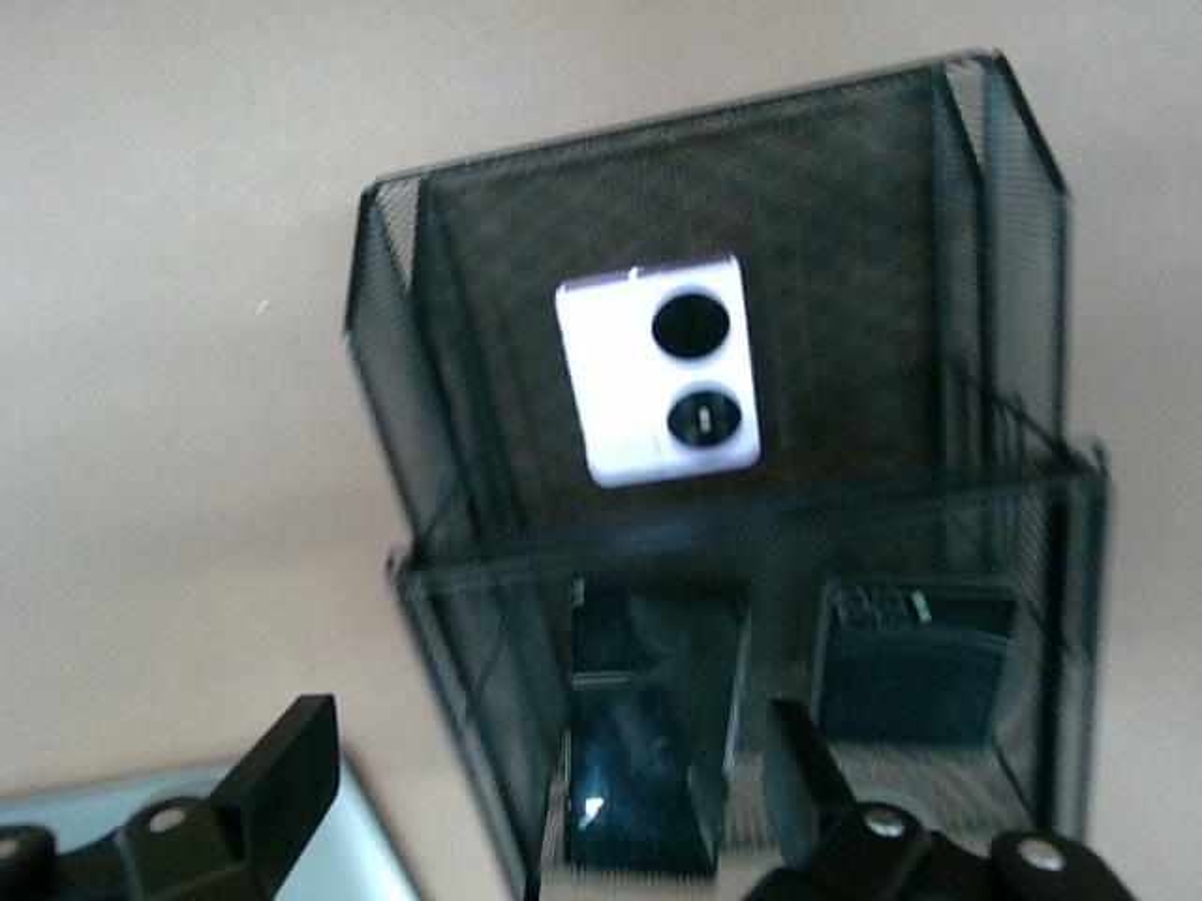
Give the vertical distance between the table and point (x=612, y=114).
Its height is 0.0 cm.
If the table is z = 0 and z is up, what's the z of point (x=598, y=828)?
Its height is 13.4 cm.
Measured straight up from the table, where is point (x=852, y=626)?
Its height is 14.1 cm.
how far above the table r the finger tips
The drop is 24.6 cm.
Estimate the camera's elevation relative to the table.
The camera is at 37.4 cm.
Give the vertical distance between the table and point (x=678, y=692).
It's 13.5 cm up.
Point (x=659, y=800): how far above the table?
Its height is 13.6 cm.
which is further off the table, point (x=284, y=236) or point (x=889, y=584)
Point (x=889, y=584) is higher.
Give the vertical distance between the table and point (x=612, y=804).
Its height is 13.5 cm.
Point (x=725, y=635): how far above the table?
It's 13.3 cm up.
